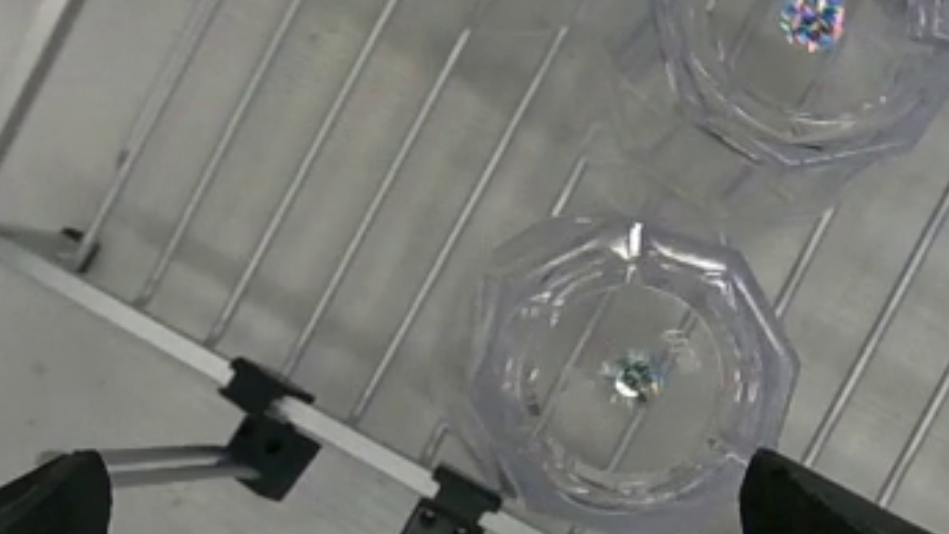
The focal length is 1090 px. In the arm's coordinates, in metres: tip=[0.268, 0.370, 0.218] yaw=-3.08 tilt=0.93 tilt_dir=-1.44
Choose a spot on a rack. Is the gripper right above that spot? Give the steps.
Rack: at (279, 139)
Going straight down, the gripper lands at: (478, 408)
Offset right in the picture: about -0.065 m
Offset up in the picture: about 0.088 m
Picture right, in the arm's axes = (cos(yaw), sin(yaw)) = (cos(-3.08), sin(-3.08)) = (-0.998, -0.062)
Picture up, in the arm's axes = (-sin(yaw), cos(yaw)) = (0.062, -0.998)
Move = offset right * picture right + offset up * picture up = -0.065 * (-0.998, -0.062) + 0.088 * (0.062, -0.998) = (0.070, -0.084) m
Goal = tip + move = (0.268, 0.370) + (0.070, -0.084) = (0.338, 0.286) m
Distance to move = sqrt(0.070^2 + (-0.084)^2) = 0.109 m
Lined up (within 0.02 m)? 0.109 >= 0.02, so no
